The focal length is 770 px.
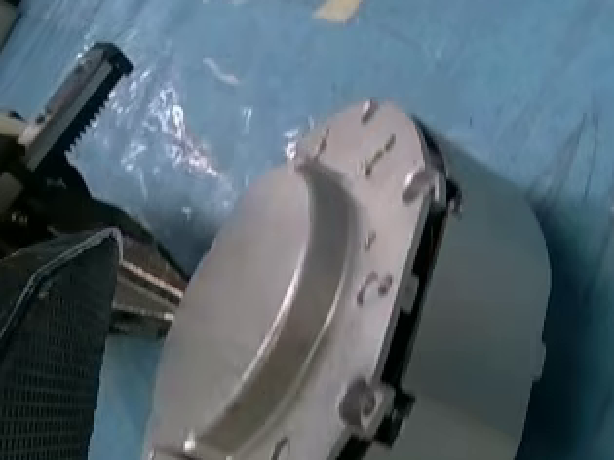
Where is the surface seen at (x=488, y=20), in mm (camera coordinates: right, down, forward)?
(47, -54, 197)

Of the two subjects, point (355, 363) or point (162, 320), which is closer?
point (355, 363)

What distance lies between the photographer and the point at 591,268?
146mm

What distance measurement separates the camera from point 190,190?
29.0 cm

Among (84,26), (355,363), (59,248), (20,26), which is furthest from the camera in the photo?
(20,26)

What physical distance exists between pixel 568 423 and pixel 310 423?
49 mm

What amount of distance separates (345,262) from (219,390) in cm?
3.0

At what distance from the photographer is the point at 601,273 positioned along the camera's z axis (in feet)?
0.472

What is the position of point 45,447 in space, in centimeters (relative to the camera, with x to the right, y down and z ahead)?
(-2.6, 2.2, 7.8)

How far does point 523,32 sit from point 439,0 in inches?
1.57

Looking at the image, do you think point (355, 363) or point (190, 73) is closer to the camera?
point (355, 363)

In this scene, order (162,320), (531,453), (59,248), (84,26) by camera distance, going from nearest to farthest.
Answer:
(59,248) < (531,453) < (162,320) < (84,26)

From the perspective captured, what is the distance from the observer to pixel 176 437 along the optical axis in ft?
0.444

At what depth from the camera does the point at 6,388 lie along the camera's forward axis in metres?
0.069

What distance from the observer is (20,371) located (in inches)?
2.83

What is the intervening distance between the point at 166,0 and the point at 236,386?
13.24 inches

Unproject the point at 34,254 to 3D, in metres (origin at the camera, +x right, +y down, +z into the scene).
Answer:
(-0.031, 0.003, 0.087)

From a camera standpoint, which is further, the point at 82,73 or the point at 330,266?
the point at 82,73

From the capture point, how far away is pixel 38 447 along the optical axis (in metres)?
0.076

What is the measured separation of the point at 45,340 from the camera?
7.8 cm

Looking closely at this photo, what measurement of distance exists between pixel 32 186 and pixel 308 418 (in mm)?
134

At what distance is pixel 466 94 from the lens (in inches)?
7.57

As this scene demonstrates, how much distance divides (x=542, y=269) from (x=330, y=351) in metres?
0.037
